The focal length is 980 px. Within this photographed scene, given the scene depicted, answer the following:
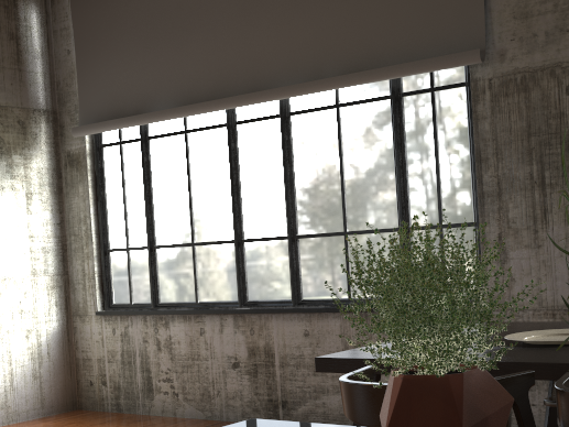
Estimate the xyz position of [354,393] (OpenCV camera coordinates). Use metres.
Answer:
(0.27, 0.68, 3.66)

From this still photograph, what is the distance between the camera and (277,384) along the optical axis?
826 centimetres

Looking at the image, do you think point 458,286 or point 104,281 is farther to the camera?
point 104,281

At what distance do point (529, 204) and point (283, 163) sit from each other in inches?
91.4

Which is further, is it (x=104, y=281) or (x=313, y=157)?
(x=104, y=281)

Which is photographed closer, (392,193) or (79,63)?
(392,193)

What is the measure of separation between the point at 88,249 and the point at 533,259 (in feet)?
15.6

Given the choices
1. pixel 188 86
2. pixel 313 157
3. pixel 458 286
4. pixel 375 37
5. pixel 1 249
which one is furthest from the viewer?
pixel 1 249

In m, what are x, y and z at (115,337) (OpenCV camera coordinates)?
(-1.66, 1.21, 9.55)

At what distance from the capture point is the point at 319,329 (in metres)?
7.98

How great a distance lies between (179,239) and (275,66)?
196 cm

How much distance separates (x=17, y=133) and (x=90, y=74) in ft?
3.02

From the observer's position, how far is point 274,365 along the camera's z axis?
326 inches

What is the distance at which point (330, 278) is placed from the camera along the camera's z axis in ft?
26.3

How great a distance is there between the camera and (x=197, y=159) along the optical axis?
896 centimetres

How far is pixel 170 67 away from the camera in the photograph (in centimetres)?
897

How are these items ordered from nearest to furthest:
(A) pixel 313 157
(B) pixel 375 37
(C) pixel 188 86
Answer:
(B) pixel 375 37, (A) pixel 313 157, (C) pixel 188 86

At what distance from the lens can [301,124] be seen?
8200 mm

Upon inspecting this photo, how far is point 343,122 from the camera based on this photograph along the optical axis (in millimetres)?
7925

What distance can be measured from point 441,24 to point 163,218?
340 cm

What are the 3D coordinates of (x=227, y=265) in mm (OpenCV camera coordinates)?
(-511, 470, 8745)

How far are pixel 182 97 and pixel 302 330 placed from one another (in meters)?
2.41

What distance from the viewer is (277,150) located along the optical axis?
8.36 metres
